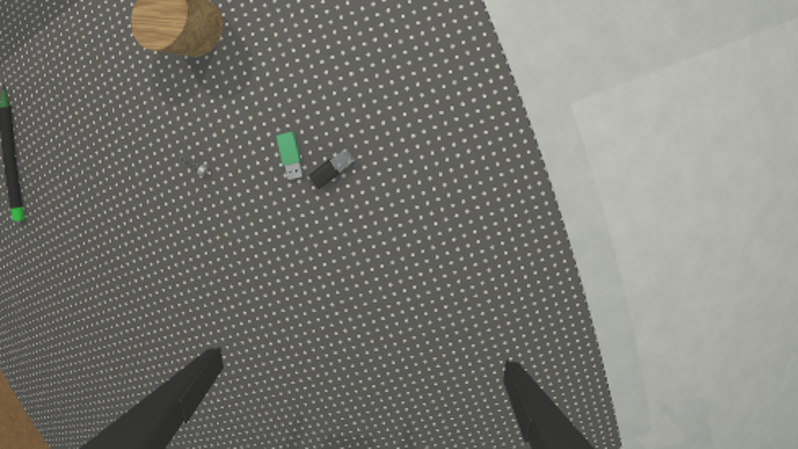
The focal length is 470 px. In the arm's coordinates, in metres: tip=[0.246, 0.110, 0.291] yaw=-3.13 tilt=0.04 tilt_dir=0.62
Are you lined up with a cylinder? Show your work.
Cylinder: pixel (175, 22)
Where the gripper would land: (399, 188)
Error right in the picture ~ -0.158 m
Error up in the picture ~ 0.123 m
Picture right, in the arm's axes = (cos(yaw), sin(yaw)) = (cos(-3.13), sin(-3.13)) = (-1.000, -0.012)
Picture up, in the arm's axes = (-sin(yaw), cos(yaw)) = (0.012, -1.000)
Move = error right * picture right + error up * picture up = -0.158 * (-1.000, -0.012) + 0.123 * (0.012, -1.000) = (0.159, -0.121) m
New position = tip + move = (0.246, 0.110) + (0.159, -0.121) = (0.405, -0.011) m
Distance to move = sqrt(0.159**2 + (-0.121)**2) = 0.200 m
Lined up (within 0.02 m)? 0.200 >= 0.02, so no
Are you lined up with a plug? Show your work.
Plug: pixel (330, 168)
Where the gripper would land: (399, 188)
Error right in the picture ~ -0.053 m
Error up in the picture ~ 0.016 m
Picture right, in the arm's axes = (cos(yaw), sin(yaw)) = (cos(-3.13), sin(-3.13)) = (-1.000, -0.012)
Picture up, in the arm's axes = (-sin(yaw), cos(yaw)) = (0.012, -1.000)
Move = error right * picture right + error up * picture up = -0.053 * (-1.000, -0.012) + 0.016 * (0.012, -1.000) = (0.053, -0.015) m
New position = tip + move = (0.246, 0.110) + (0.053, -0.015) = (0.299, 0.095) m
Distance to move = sqrt(0.053**2 + (-0.015)**2) = 0.055 m
Lined up (within 0.02 m)? 0.055 >= 0.02, so no
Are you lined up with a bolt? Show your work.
Bolt: pixel (195, 164)
Where the gripper would land: (399, 188)
Error right in the picture ~ -0.170 m
Error up in the picture ~ 0.015 m
Picture right, in the arm's axes = (cos(yaw), sin(yaw)) = (cos(-3.13), sin(-3.13)) = (-1.000, -0.012)
Picture up, in the arm's axes = (-sin(yaw), cos(yaw)) = (0.012, -1.000)
Move = error right * picture right + error up * picture up = -0.170 * (-1.000, -0.012) + 0.015 * (0.012, -1.000) = (0.170, -0.013) m
New position = tip + move = (0.246, 0.110) + (0.170, -0.013) = (0.416, 0.097) m
Distance to move = sqrt(0.170**2 + (-0.013)**2) = 0.170 m
Lined up (within 0.02 m)? 0.170 >= 0.02, so no
